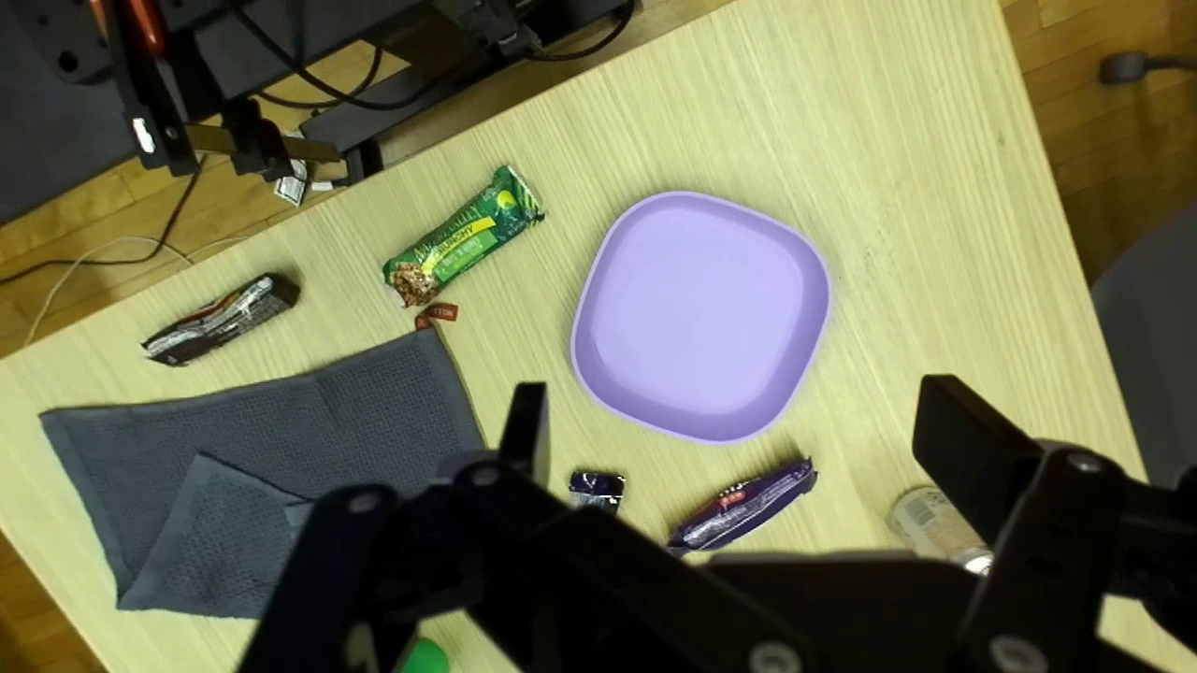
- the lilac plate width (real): 18.7 cm
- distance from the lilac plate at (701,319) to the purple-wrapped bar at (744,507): 15.8 cm
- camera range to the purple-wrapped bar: 55.8 cm
